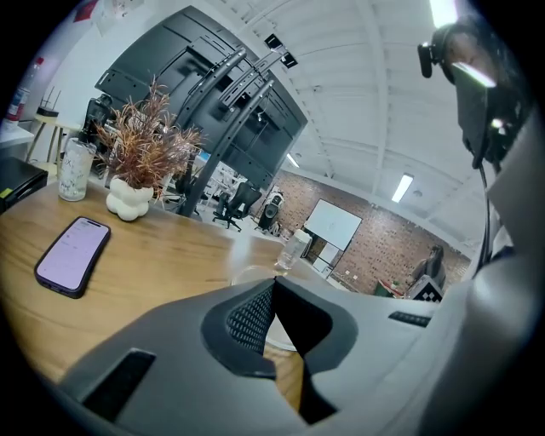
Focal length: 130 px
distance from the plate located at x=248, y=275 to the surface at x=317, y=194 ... 12.9 feet
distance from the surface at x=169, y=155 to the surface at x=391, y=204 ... 14.1 feet
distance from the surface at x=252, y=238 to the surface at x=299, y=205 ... 11.8 feet
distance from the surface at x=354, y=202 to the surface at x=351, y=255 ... 4.9 feet
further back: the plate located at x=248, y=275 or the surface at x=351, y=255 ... The surface at x=351, y=255
